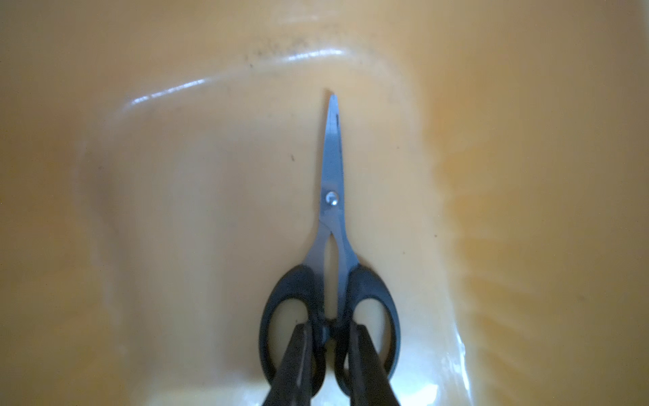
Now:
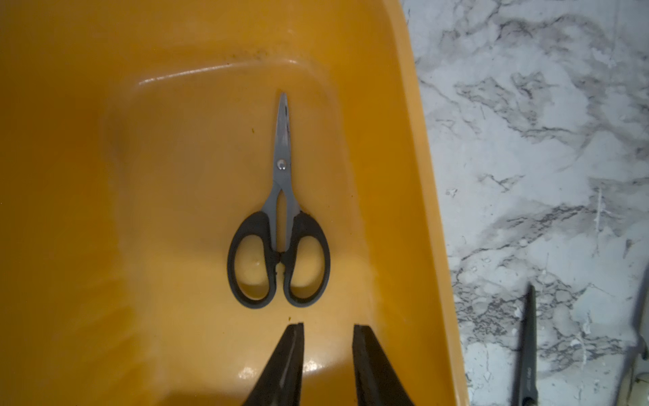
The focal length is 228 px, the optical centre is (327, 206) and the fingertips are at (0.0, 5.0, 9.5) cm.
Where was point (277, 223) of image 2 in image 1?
[325, 279]
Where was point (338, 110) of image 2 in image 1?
[411, 113]
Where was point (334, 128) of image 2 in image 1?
[404, 139]
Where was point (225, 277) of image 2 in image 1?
[254, 362]
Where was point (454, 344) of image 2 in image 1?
out of view
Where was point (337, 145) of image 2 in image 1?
[408, 163]
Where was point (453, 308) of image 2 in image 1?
out of view
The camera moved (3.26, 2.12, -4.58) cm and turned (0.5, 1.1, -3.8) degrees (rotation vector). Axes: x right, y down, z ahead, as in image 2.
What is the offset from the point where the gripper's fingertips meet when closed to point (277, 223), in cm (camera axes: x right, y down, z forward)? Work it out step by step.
Same point in image 1: (325, 279)
Lens distortion: small
With the camera's turn undone = (325, 279) rotated by (-0.5, -1.1, 3.8) degrees = (316, 281)
Disparity in y = 281 - 223 = 58 px
Pixels from centre = 281 - 206 = 75 px
Depth = (focal length * move down - pixels from centre * move ahead) / disparity = (228 * 2.12 - 75 * (-4.58)) / 58 = (483.36 - (-343.5)) / 58 = 826.86 / 58 = 14.3 cm
Right of the camera = (x - centre x) * depth / focal length = (277 - 327) * 14.3 / 228 = -3.1 cm
Down from the camera = (y - centre y) * depth / focal length = (223 - 206) * 14.3 / 228 = 1.1 cm
From the fingertips = (right, down, depth) - fingertips = (-3.1, 1.1, 14.3) - (0.0, 5.0, 9.5) = (-3.1, -3.9, 4.8) cm
Would the fingertips close on that exact spot? no
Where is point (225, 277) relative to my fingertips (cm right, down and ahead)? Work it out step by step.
Same point in image 1: (254, 362)
Lens distortion: small
With the camera's turn undone = (254, 362) rotated by (-0.5, -1.1, 3.8) degrees = (238, 361)
Disparity in y = 361 - 277 = 84 px
Pixels from centre = 361 - 206 = 155 px
Depth = (focal length * move down - pixels from centre * move ahead) / disparity = (228 * 2.12 - 155 * (-4.58)) / 84 = (483.36 - (-709.9)) / 84 = 1193.26 / 84 = 14.2 cm
Right of the camera ≈ -6.4 cm
Down from the camera ≈ 4.2 cm
From the fingertips = (right, down, depth) - fingertips = (-6.4, 4.2, 14.2) - (0.0, 5.0, 9.5) = (-6.4, -0.8, 4.7) cm
Would the fingertips close on that exact spot? no
